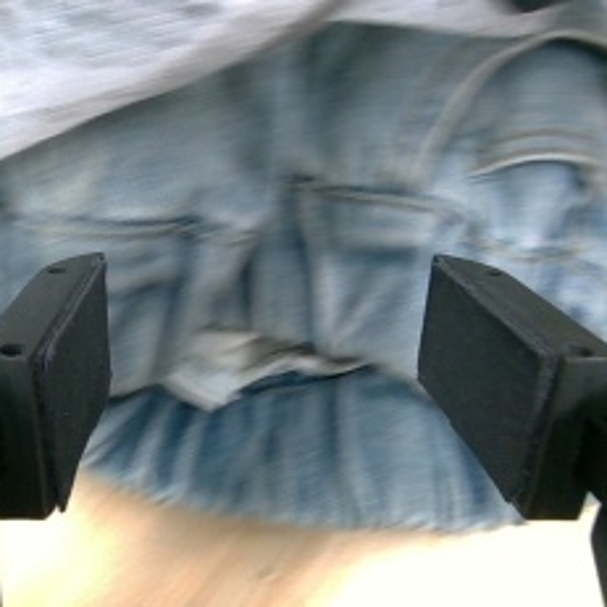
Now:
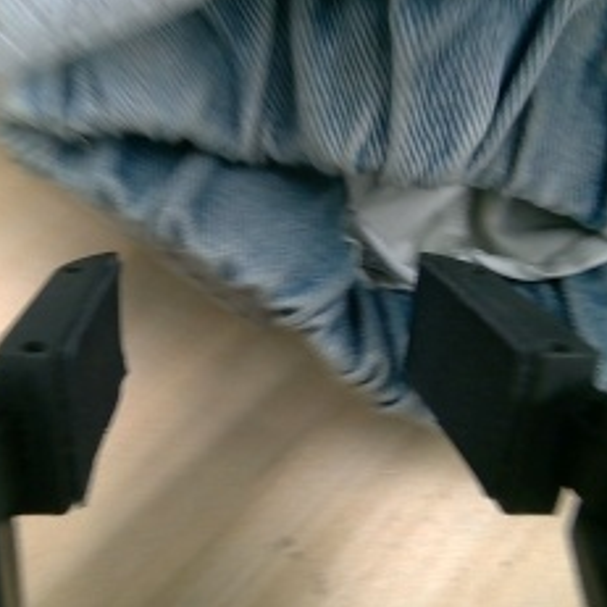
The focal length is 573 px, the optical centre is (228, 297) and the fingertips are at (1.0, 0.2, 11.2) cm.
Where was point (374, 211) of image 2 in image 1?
[279, 318]
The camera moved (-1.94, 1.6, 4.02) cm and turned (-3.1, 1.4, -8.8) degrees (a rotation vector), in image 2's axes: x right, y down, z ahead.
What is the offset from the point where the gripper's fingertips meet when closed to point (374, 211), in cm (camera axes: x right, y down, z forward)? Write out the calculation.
Match in image 1: (279, 318)
Lens distortion: small
With the camera's turn undone = (279, 318) rotated by (3.1, -1.4, 8.8) degrees = (264, 294)
Shift in x = 264 - 374 = -110 px
Pixels from centre = 264 - 228 = 36 px
Depth = (focal length * move right - pixels from centre * move ahead) / shift = (573 * (-1.94) - 36 * 4.02) / (-110) = (-1111.62 - 144.72) / (-110) = -1256.34 / (-110) = 11.4 cm
Right of the camera = (x - centre x) * depth / focal length = (374 - 228) * 11.4 / 573 = 2.9 cm
Down from the camera = (y - centre y) * depth / focal length = (211 - 297) * 11.4 / 573 = -1.7 cm
Offset = (right, down, depth) - fingertips = (2.9, -1.7, 11.4) - (1.0, 0.2, 11.2) = (1.9, -1.9, 0.2) cm
Between the fingers? maybe
